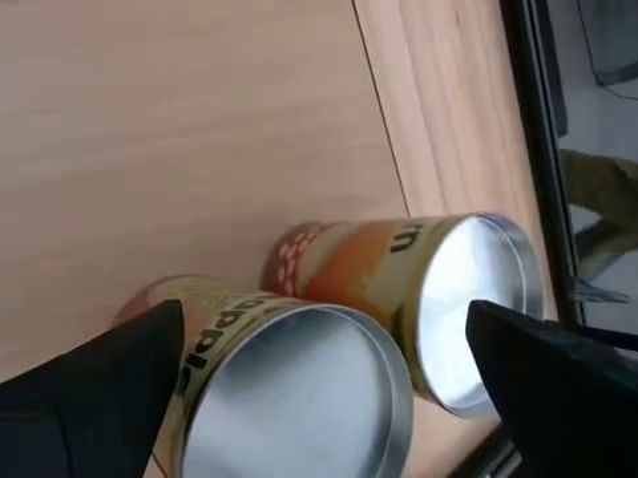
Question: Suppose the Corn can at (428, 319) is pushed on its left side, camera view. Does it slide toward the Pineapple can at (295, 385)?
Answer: no

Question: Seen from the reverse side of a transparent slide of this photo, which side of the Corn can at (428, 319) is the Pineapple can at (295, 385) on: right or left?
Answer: right

